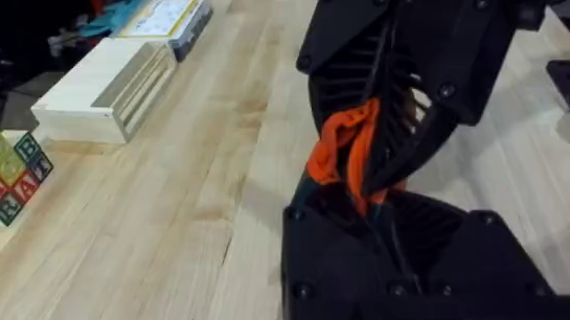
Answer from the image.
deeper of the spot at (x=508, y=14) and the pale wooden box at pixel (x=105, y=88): the pale wooden box at pixel (x=105, y=88)
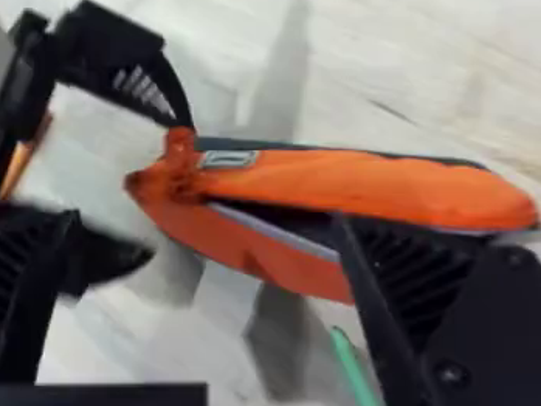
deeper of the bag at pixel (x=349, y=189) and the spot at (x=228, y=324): the spot at (x=228, y=324)
